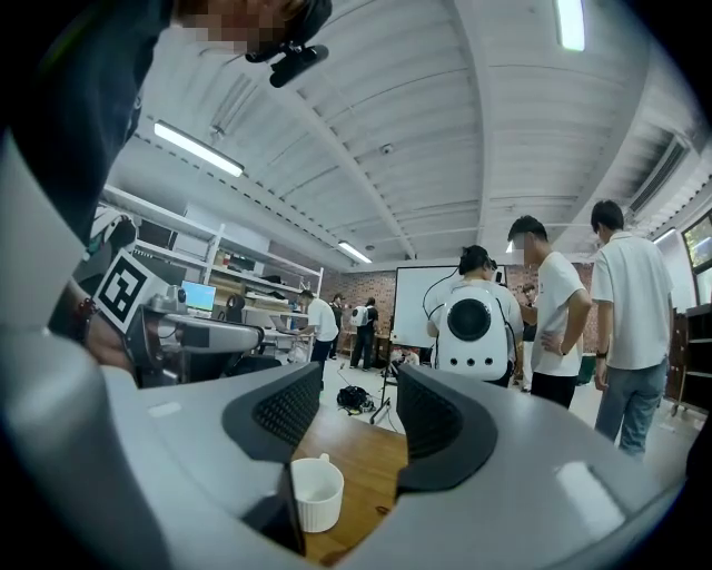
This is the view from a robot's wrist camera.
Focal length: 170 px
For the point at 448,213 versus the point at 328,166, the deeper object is the point at 448,213.
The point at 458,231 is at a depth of 8.2 feet.
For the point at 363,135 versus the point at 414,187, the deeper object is the point at 414,187.
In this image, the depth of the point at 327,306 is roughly 7.7 feet.
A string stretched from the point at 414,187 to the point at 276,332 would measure 9.0 feet.
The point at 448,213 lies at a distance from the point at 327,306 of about 7.8 feet.
